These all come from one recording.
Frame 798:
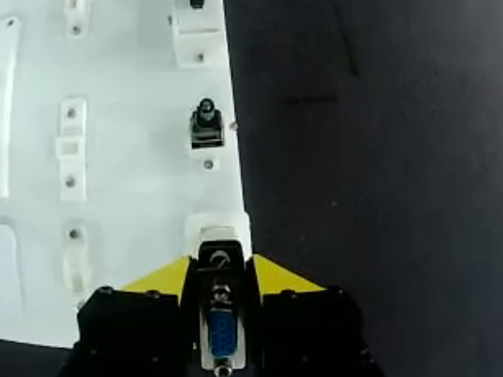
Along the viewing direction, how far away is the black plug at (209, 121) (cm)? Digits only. 16.8
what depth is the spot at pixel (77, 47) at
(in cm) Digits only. 18.1
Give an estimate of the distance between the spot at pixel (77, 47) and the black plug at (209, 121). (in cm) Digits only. 10.2
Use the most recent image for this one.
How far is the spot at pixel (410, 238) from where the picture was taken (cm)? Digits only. 21.3
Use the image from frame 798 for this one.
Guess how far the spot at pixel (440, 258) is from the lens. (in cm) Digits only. 21.5
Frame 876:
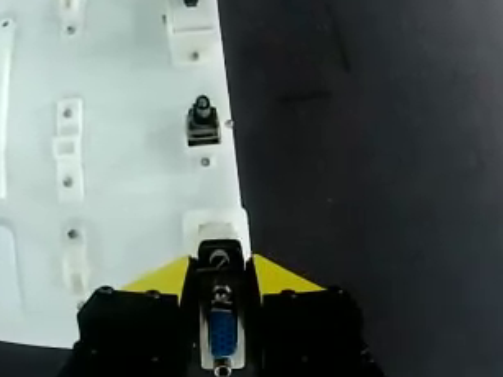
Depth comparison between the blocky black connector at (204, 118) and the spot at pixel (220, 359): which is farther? blocky black connector at (204, 118)
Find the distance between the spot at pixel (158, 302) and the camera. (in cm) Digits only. 8.6
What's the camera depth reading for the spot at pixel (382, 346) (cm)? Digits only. 20.6
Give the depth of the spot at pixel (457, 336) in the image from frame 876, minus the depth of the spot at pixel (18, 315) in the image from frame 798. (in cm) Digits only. 5.0
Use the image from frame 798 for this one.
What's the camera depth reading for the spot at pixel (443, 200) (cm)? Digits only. 21.8
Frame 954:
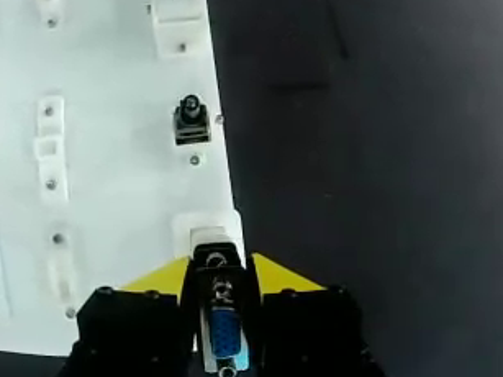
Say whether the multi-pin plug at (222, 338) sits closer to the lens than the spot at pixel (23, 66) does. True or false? true
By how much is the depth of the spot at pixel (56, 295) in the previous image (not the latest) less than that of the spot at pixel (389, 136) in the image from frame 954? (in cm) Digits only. 3.4
